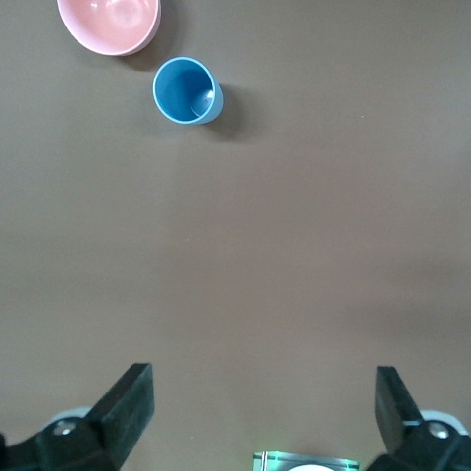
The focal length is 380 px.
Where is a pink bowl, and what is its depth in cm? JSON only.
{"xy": [110, 26], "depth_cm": 54.3}
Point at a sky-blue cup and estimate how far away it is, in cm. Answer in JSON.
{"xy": [186, 90], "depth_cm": 55.2}
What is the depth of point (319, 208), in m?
0.60
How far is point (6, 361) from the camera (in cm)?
68.3
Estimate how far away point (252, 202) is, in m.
0.60
